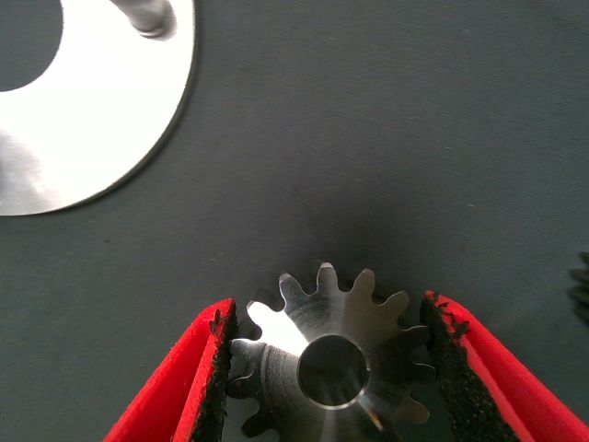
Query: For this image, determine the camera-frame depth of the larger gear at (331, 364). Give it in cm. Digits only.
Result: 8.1
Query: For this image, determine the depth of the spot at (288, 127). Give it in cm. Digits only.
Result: 13.2
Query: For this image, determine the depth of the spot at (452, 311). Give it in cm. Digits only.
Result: 8.1
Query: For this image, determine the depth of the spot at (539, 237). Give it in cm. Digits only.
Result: 14.1
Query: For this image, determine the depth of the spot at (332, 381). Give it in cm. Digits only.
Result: 8.0
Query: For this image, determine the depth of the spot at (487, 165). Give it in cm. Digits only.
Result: 13.8
